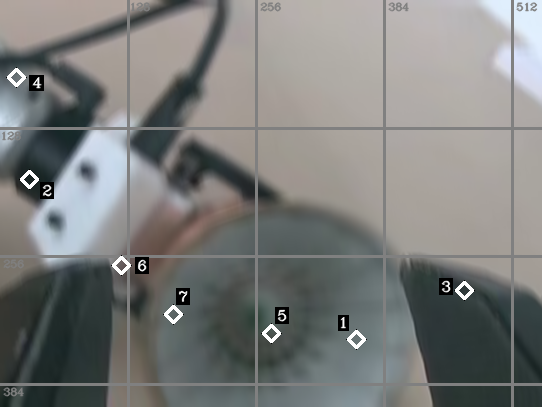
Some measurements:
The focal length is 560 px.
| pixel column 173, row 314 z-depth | 14.3 cm |
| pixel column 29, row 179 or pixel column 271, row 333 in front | Pixel column 271, row 333 |
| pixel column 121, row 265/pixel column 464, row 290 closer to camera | Pixel column 464, row 290 |
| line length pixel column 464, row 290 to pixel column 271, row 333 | 8.2 cm |
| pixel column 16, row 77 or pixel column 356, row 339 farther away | Pixel column 16, row 77 |
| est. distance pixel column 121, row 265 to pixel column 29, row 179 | 7.3 cm |
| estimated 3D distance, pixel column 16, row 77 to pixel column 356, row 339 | 17.0 cm |
